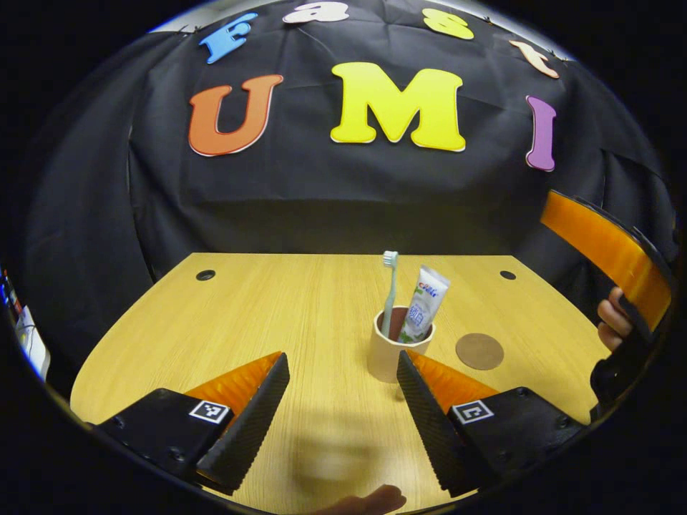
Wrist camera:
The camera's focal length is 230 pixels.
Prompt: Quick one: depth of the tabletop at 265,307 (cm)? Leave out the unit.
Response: 39.9

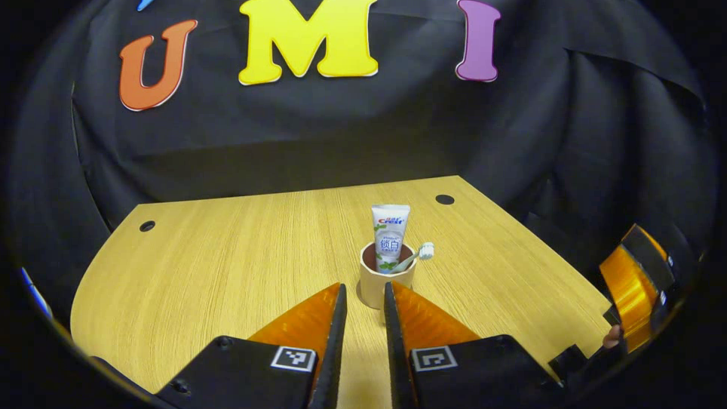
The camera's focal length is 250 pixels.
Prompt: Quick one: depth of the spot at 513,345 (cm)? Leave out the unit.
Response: 6.0

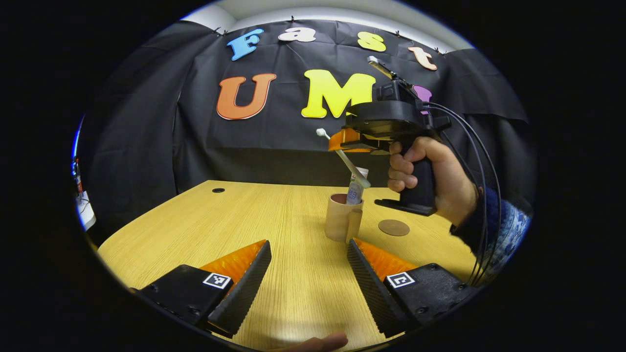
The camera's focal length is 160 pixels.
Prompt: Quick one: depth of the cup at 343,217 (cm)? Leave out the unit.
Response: 28.1

